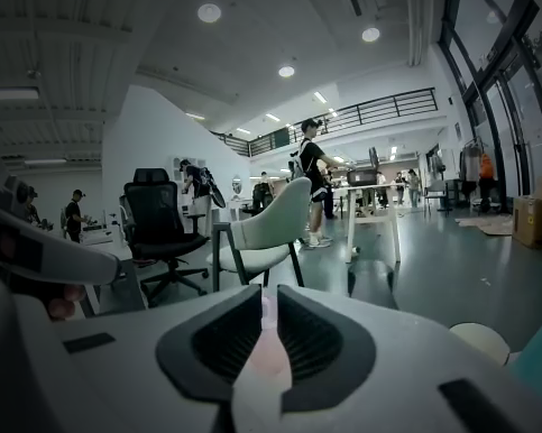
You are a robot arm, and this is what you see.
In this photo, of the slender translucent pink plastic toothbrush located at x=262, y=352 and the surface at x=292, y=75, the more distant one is the surface at x=292, y=75.
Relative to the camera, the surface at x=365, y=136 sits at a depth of 4.60m.
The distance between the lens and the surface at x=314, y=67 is 4.70m.
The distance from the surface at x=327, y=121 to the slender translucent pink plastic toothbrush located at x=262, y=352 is 6.62m.
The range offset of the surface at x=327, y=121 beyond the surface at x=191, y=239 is 4.07m.
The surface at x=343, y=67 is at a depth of 4.29m.
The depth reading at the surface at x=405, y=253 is 1.55m.
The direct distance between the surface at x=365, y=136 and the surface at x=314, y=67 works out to 3.16m.
